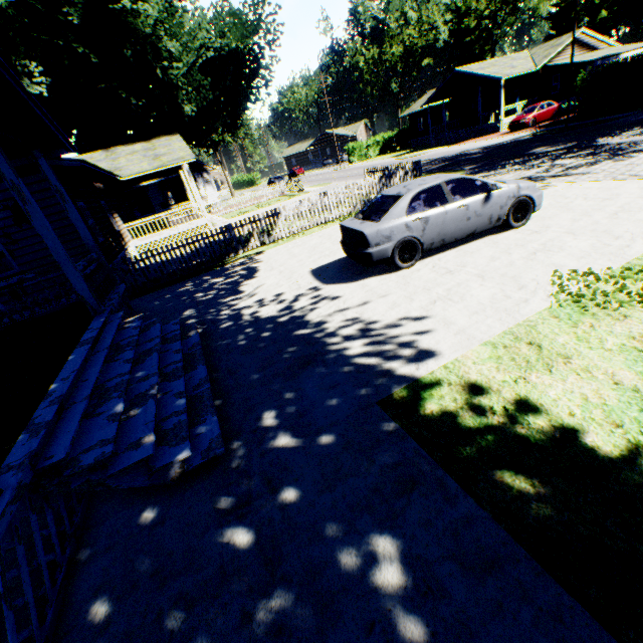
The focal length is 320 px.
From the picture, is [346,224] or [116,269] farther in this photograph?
[116,269]

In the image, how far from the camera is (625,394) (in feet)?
10.3

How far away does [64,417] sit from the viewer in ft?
11.7

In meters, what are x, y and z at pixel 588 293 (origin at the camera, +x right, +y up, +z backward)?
(3.92, 0.41, -4.72)

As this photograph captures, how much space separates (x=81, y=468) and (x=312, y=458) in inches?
87.3

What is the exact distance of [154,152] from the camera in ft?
68.6

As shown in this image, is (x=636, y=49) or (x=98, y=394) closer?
(x=98, y=394)

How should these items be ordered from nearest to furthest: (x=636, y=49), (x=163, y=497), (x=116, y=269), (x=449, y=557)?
(x=449, y=557) → (x=163, y=497) → (x=116, y=269) → (x=636, y=49)

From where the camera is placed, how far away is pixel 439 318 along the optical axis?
17.0 ft

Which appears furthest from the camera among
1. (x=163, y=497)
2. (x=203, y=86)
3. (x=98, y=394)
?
(x=203, y=86)

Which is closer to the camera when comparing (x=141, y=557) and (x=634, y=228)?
(x=141, y=557)

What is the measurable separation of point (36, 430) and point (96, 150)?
116 feet

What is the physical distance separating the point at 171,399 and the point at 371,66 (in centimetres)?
7541

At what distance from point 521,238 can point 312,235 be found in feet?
25.4

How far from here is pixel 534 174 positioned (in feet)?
39.6

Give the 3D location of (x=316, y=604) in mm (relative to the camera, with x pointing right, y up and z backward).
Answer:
(-32, -2027, -2305)

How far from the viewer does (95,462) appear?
3.08 metres

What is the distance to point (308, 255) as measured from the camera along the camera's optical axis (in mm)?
10523

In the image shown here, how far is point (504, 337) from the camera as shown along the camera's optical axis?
14.3ft

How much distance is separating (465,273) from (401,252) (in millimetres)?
1463

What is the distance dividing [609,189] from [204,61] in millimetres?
27990

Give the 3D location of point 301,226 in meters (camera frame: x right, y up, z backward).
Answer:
(-0.86, 4.15, -14.05)

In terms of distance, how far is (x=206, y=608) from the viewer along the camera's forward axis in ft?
8.08
